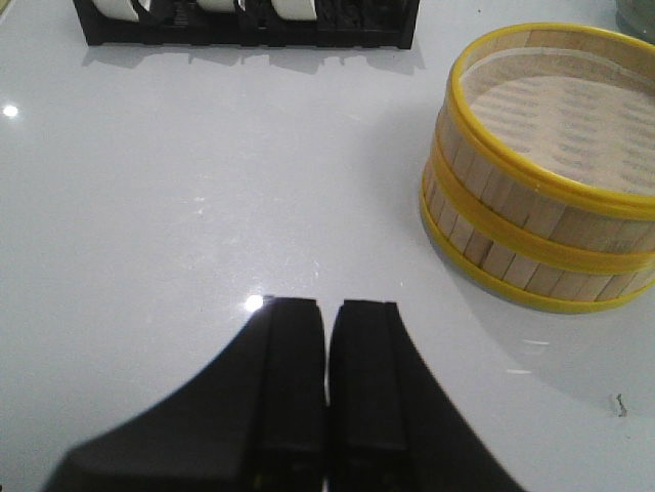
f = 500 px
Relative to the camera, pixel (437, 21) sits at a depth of 27.4 in.
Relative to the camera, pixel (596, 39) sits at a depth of 17.6 in.
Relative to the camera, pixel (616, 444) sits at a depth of 13.3 in.
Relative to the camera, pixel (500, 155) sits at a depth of 13.3 in.
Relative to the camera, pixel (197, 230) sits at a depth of 17.3 in.
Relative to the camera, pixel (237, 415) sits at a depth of 2.9 in.
